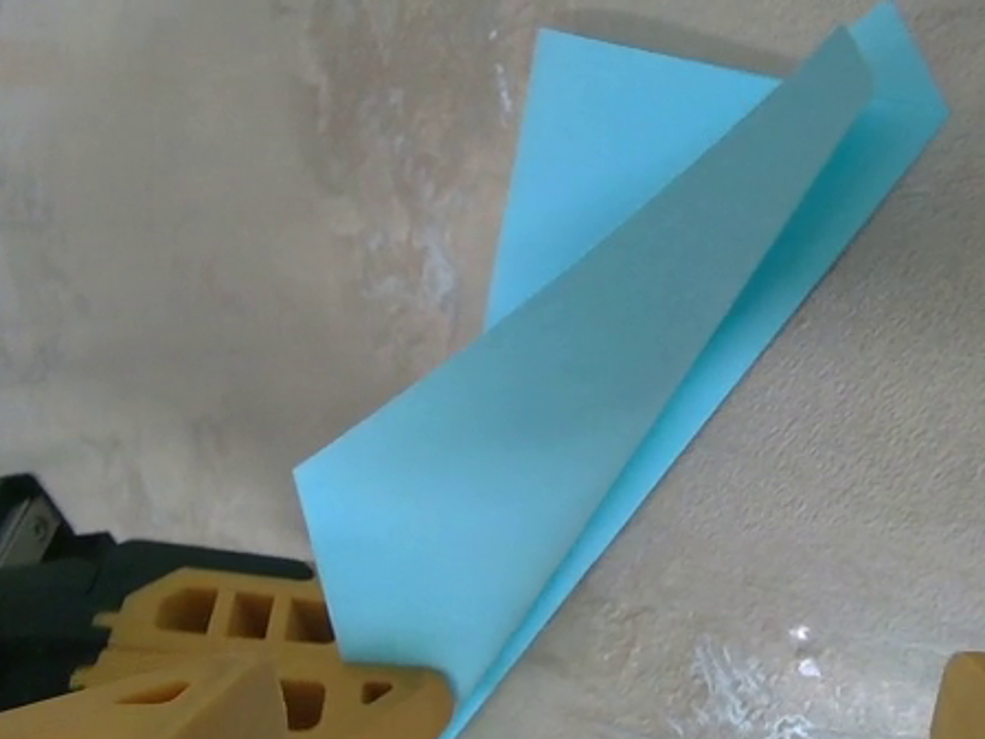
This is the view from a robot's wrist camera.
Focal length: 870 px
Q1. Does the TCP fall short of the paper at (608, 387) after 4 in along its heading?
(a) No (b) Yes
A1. (a)

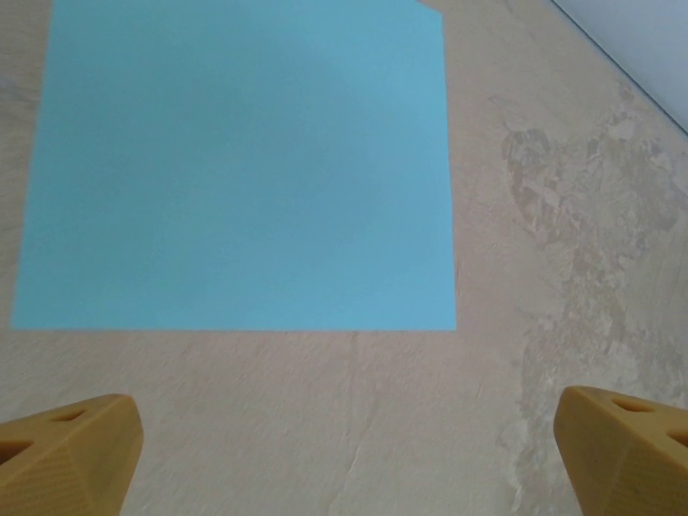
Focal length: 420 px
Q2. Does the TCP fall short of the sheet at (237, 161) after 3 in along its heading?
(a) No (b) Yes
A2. (b)

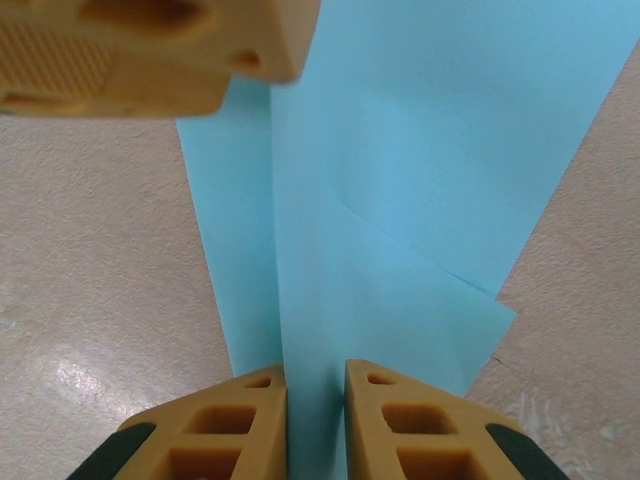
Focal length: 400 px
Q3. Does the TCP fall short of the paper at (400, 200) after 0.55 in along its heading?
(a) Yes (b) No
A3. (a)

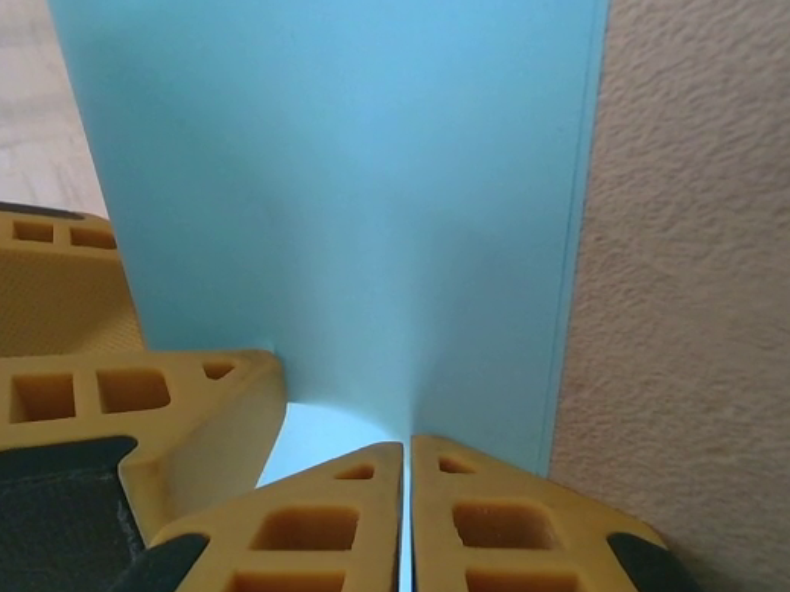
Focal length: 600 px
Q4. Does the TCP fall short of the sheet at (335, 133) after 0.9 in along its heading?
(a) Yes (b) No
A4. (b)

